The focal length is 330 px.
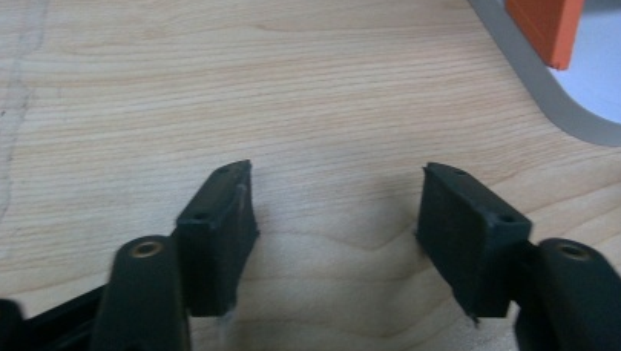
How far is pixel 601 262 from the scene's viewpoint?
0.062 m

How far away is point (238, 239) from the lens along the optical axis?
0.079 m

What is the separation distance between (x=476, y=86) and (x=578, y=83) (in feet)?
0.113

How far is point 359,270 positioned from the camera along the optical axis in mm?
102

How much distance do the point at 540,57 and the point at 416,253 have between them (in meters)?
0.092

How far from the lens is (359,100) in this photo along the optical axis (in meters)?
0.133

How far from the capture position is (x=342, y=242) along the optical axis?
0.106m

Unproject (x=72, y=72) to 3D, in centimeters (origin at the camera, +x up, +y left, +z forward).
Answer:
(4.3, 9.9, 13.7)

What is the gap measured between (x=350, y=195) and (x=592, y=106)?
0.303ft

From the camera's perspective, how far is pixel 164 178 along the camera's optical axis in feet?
0.377

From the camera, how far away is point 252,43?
0.481ft

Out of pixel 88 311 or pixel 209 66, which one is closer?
pixel 88 311

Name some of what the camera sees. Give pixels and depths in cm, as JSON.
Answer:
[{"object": "orange post", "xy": [545, 25], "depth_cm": 12.4}]

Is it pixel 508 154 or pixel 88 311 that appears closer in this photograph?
pixel 88 311

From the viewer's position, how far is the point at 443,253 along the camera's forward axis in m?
0.082

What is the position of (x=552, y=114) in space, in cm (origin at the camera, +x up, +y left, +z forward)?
(2.4, -9.3, 12.8)

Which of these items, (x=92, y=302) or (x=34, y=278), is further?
(x=34, y=278)

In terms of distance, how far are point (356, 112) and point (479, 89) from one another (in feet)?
0.173
